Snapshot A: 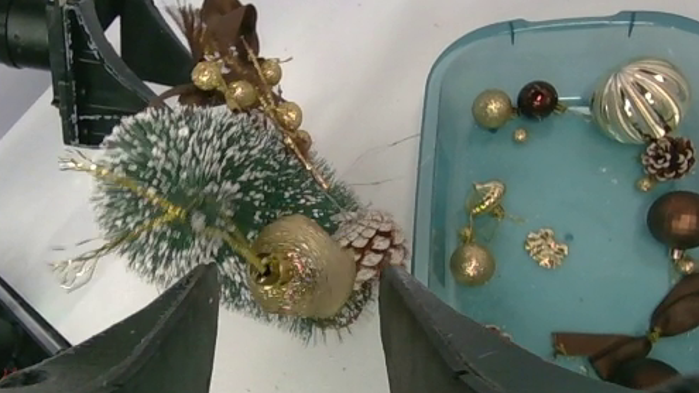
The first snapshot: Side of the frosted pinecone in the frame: right.
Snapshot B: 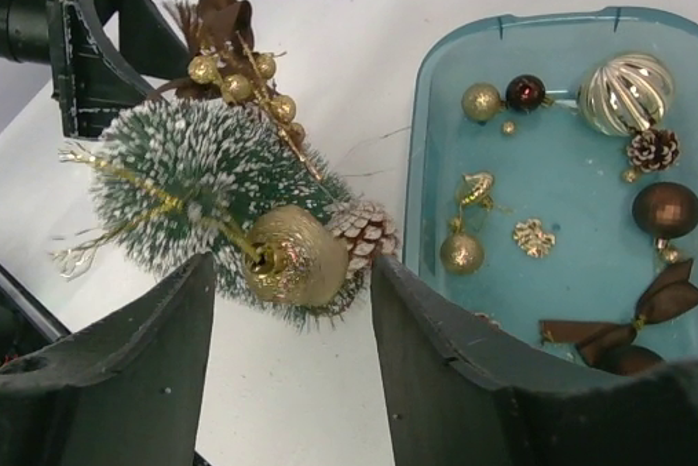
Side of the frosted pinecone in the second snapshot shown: right.
